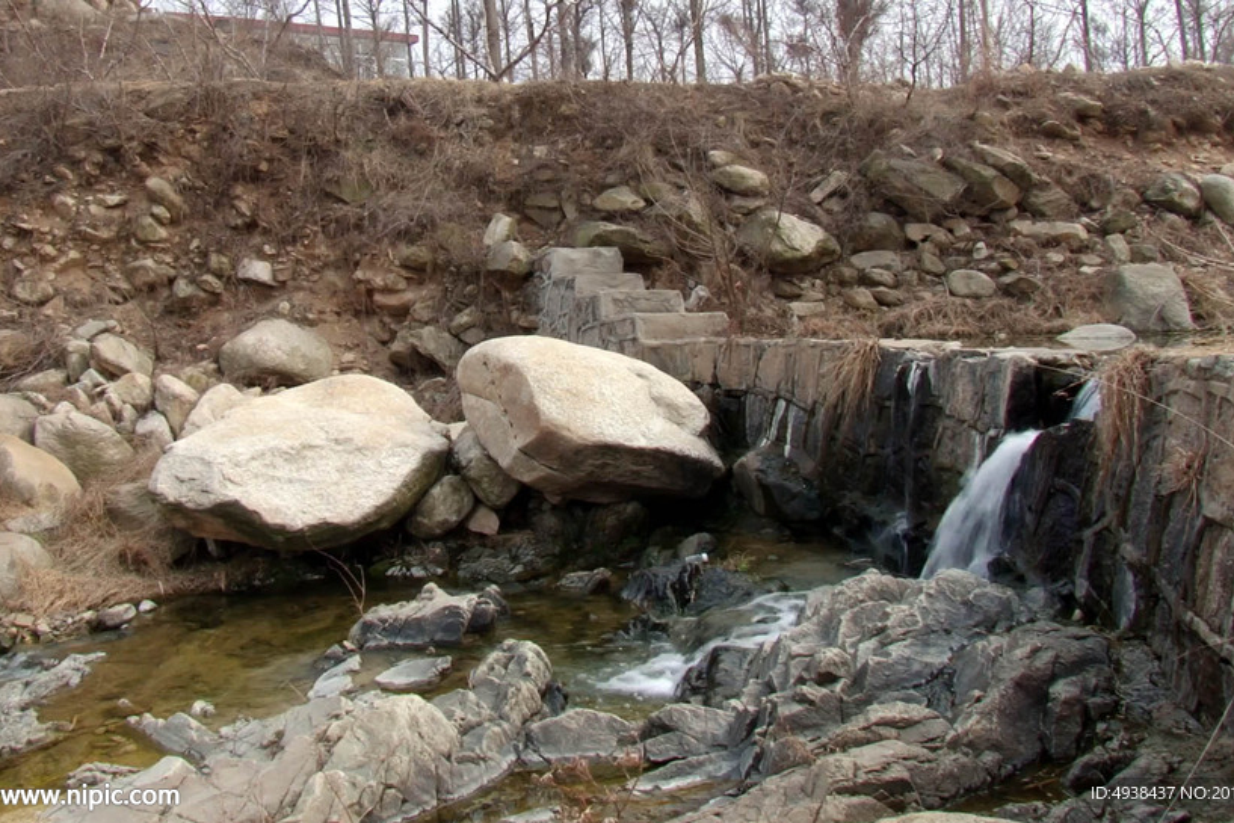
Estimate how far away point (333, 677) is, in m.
4.52
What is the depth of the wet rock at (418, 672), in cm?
451.6
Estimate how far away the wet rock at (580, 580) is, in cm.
602.0
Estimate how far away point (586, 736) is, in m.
3.68
